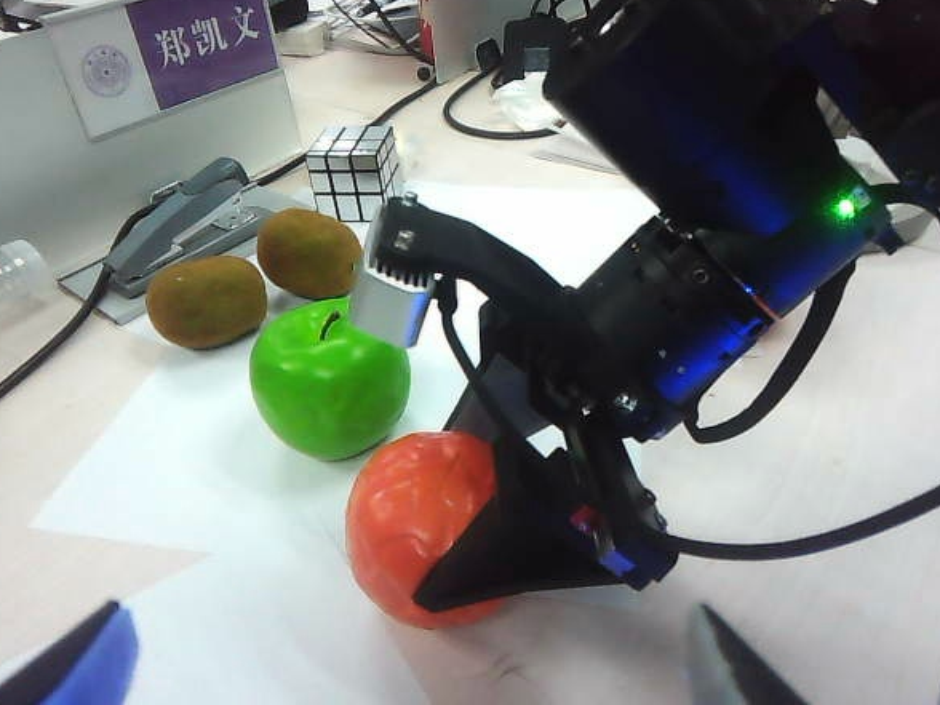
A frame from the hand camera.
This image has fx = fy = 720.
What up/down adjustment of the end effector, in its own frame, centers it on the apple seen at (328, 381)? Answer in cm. Down 11.0 centimeters.
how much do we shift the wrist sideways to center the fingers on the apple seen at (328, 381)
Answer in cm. Left 6.2 centimeters.
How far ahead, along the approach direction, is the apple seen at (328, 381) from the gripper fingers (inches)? 8.6 inches.
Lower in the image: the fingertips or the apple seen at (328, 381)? The fingertips.
